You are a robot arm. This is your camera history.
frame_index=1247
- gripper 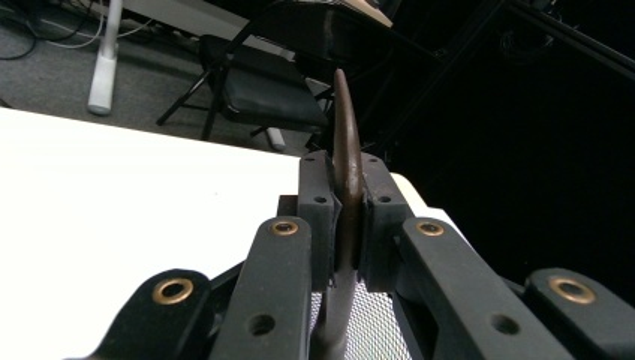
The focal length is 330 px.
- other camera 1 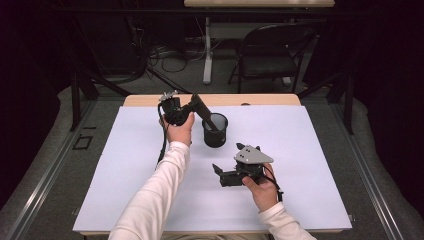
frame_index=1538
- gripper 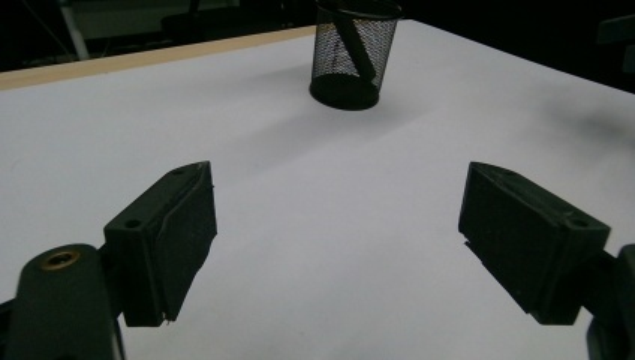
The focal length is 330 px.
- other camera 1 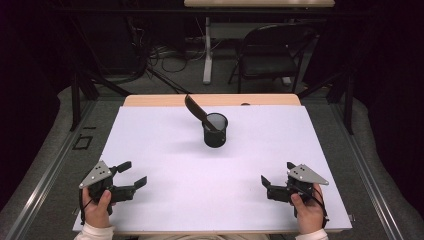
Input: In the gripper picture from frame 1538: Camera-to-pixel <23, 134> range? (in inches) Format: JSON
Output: {"estimate_in": 10.6}
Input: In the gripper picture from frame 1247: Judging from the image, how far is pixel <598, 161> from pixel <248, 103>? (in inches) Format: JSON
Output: {"estimate_in": 39.2}
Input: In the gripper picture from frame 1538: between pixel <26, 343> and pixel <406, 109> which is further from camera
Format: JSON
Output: {"estimate": "pixel <406, 109>"}
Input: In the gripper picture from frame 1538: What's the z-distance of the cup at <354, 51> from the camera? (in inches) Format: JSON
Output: {"estimate_in": 12.5}
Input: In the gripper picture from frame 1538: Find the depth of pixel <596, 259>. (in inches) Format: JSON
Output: {"estimate_in": 2.7}
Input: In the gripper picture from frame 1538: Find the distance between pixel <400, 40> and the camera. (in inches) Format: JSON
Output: {"estimate_in": 22.6}
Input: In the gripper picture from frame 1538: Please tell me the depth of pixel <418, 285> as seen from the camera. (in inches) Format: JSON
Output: {"estimate_in": 8.0}
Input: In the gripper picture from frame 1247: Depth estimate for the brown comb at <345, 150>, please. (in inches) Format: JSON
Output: {"estimate_in": 3.7}
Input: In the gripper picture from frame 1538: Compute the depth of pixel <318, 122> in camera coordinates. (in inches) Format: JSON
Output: {"estimate_in": 13.2}
